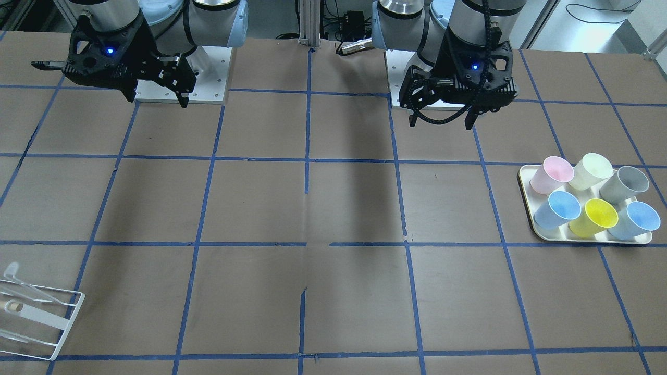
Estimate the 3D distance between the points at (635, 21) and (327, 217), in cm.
286.2
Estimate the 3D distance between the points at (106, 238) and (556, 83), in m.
1.352
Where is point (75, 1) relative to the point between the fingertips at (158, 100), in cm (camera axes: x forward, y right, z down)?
-20.9, 0.6, -6.2
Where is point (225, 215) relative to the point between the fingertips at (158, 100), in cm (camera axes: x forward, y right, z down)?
25.4, 4.0, 21.6
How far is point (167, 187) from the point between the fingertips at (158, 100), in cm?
34.1
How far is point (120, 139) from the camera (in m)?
0.980
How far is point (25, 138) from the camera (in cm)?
95.6
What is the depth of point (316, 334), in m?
0.755
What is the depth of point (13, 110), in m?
1.001
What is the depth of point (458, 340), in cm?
76.2
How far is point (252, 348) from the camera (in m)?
0.736
